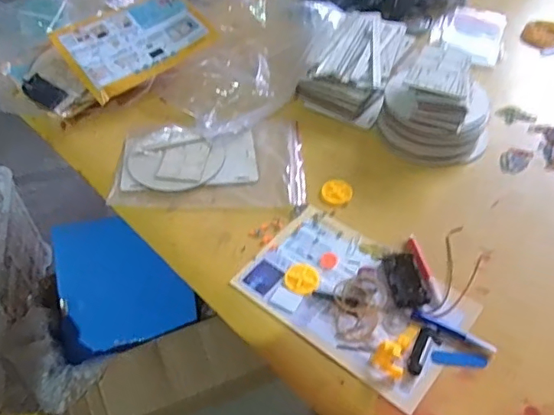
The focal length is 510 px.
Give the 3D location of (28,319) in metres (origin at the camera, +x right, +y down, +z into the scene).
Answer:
(-0.481, 0.218, 0.945)

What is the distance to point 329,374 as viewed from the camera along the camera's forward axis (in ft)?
1.542

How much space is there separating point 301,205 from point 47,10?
0.625m

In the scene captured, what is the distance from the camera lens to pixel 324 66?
709mm

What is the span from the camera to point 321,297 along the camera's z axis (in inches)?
20.36

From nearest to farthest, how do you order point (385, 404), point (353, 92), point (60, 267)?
point (385, 404) → point (353, 92) → point (60, 267)

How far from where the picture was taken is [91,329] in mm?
991

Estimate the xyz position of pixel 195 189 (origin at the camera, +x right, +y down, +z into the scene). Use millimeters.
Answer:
(-100, -22, 616)

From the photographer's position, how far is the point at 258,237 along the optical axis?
570mm

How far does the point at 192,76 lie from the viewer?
0.727 metres

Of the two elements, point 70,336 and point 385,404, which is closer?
point 385,404

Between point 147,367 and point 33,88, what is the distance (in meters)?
0.504

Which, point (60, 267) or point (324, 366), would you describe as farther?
point (60, 267)

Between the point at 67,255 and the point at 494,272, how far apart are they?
29.53 inches

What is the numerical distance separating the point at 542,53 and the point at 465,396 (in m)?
0.569

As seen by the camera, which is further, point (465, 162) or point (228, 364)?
point (228, 364)

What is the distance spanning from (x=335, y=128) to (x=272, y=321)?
0.298 metres

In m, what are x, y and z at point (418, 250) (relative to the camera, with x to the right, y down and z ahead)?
(0.146, 0.045, 0.550)

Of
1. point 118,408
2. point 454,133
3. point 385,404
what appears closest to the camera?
point 385,404

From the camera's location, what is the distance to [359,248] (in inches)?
22.17

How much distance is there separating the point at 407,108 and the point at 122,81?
0.385 metres

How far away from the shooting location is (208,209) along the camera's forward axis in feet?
1.959

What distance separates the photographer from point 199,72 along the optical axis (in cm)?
72.7
